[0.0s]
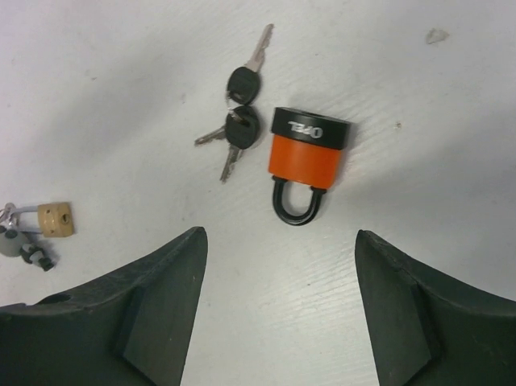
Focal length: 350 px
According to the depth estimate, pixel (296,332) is 250 mm from the camera.
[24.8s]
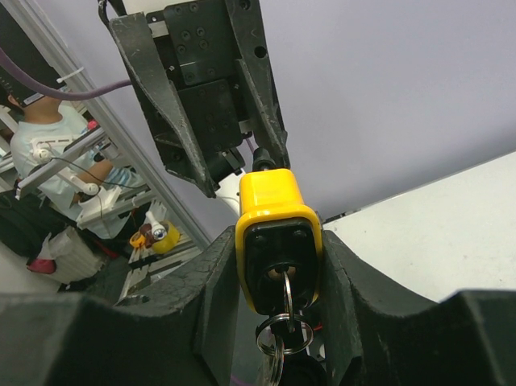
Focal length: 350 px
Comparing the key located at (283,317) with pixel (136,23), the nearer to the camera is the key located at (283,317).
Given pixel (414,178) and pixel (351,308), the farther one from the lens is pixel (414,178).
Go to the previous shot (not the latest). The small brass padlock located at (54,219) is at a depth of 313 mm.
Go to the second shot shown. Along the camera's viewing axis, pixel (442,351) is 39 mm out.
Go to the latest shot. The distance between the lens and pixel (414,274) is 642 mm.
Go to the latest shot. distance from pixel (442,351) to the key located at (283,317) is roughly 78 mm
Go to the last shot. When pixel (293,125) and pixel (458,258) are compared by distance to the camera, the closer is pixel (458,258).
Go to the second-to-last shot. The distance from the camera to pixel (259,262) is 253 mm.
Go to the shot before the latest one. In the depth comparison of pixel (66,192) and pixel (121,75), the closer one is pixel (121,75).
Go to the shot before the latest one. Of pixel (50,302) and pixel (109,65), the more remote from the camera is pixel (109,65).
